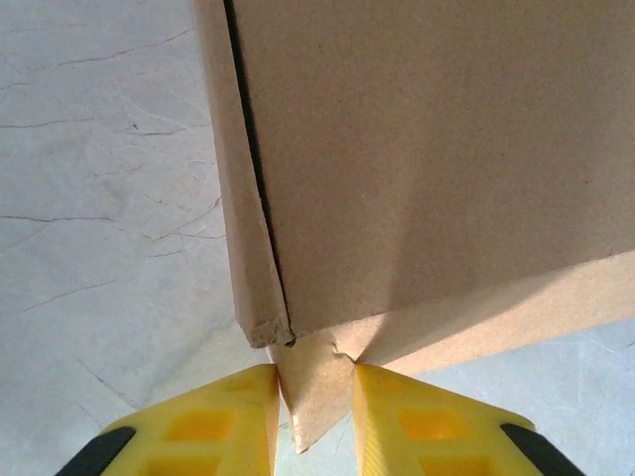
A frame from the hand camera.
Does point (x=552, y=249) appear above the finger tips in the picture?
yes

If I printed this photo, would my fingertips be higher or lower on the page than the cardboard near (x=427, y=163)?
lower

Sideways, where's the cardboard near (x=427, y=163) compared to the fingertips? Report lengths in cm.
right 2

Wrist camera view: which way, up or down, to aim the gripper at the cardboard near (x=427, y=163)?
up

